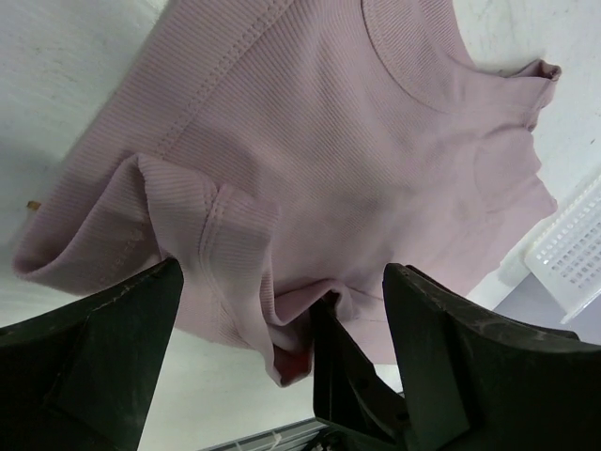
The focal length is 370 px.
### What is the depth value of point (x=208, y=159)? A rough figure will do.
15 cm

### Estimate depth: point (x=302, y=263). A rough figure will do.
23 cm

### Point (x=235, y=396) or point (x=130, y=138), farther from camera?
point (x=235, y=396)

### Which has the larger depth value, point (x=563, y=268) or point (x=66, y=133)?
point (x=563, y=268)

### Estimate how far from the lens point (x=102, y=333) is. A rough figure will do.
9 cm

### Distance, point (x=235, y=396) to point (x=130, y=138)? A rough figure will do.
25 cm

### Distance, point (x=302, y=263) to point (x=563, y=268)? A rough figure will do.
49 cm

